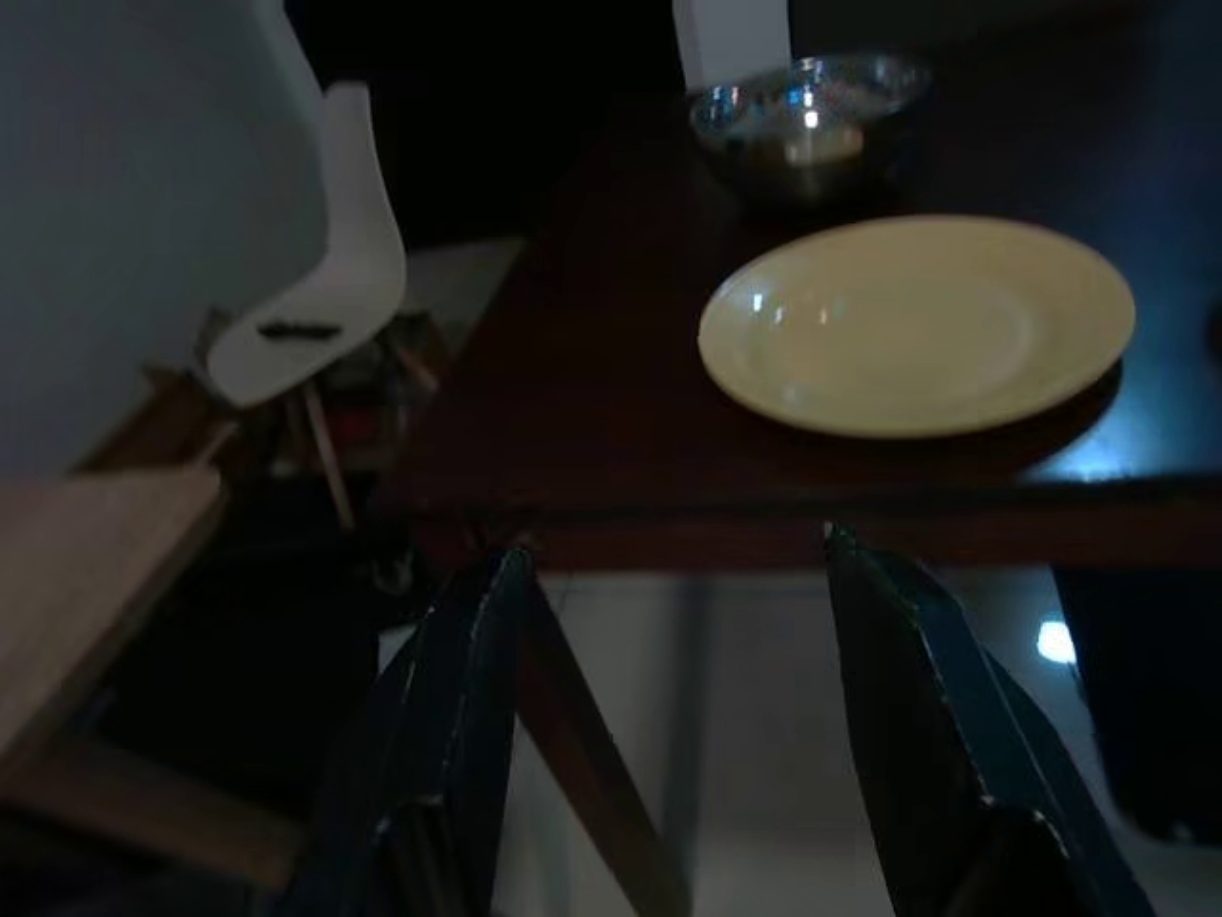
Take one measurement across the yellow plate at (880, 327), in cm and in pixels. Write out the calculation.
Actual size ≈ 19.8 cm
Opposite edges: (699, 327), (1133, 327)
Size in pixels = 1133 - 699 = 434 px
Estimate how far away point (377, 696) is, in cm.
7.7
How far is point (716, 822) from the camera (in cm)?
89.4
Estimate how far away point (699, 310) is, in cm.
46.8
